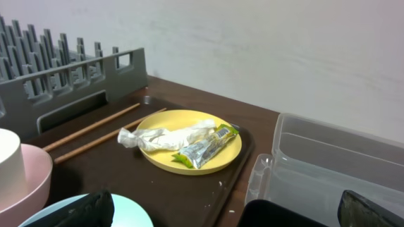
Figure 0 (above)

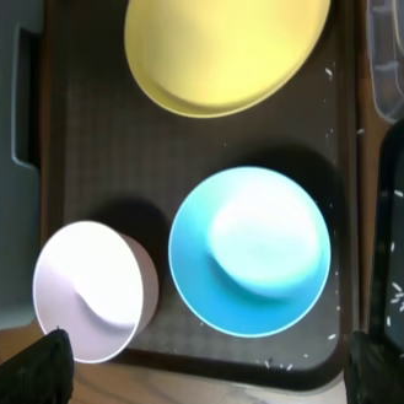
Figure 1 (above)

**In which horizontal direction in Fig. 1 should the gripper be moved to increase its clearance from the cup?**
right

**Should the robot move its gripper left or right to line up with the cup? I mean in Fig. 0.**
left

